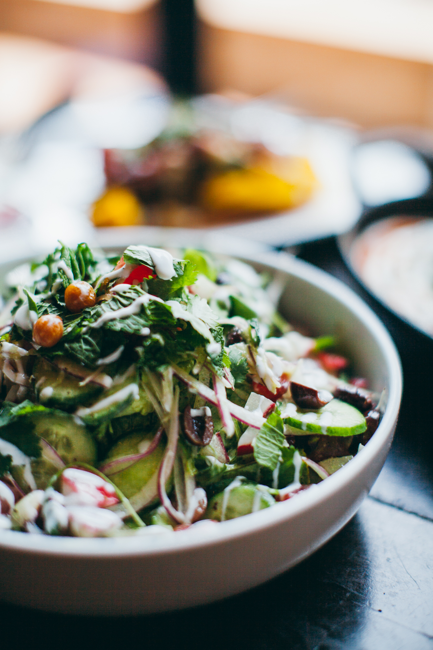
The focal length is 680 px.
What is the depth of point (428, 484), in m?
0.337
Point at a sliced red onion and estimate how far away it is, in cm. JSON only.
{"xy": [170, 461], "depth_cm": 29.2}
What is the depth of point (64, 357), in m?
0.296
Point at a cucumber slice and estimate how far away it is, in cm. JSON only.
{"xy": [325, 419], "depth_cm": 31.3}
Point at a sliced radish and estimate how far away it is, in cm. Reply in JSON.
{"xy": [213, 400], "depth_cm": 30.3}
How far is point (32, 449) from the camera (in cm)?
28.8
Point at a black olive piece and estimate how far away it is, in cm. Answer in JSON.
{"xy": [355, 397], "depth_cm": 33.4}
